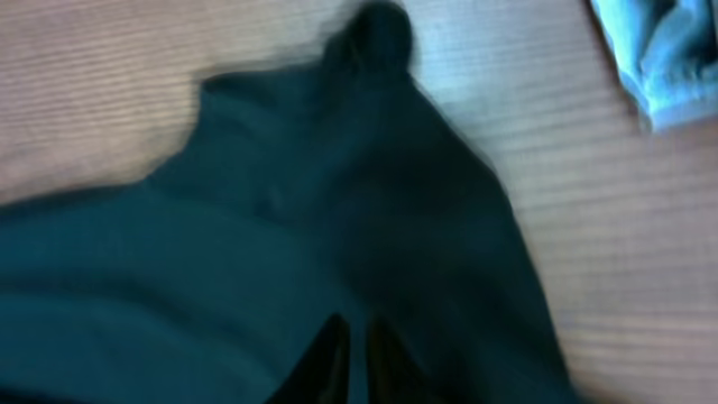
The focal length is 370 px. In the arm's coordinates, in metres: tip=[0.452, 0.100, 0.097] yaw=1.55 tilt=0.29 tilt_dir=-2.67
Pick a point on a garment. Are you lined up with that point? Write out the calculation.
Garment: pixel (325, 208)
Spot straight below the gripper: (383, 235)
Offset right in the picture ≈ -0.030 m
Offset up in the picture ≈ 0.013 m
Picture right, in the arm's axes = (cos(yaw), sin(yaw)) = (cos(1.55), sin(1.55)) = (0.021, 1.000)
Picture up, in the arm's axes = (-sin(yaw), cos(yaw)) = (-1.000, 0.021)
Move = offset right × picture right + offset up × picture up = -0.030 × (0.021, 1.000) + 0.013 × (-1.000, 0.021) = (-0.014, -0.030) m
Target = tip + move = (0.452, 0.100) + (-0.014, -0.030) = (0.438, 0.070) m
Distance to move = √((-0.014)² + (-0.030)²) = 0.033 m
Lined up (within 0.02 m)? 0.033 ≥ 0.02, so no
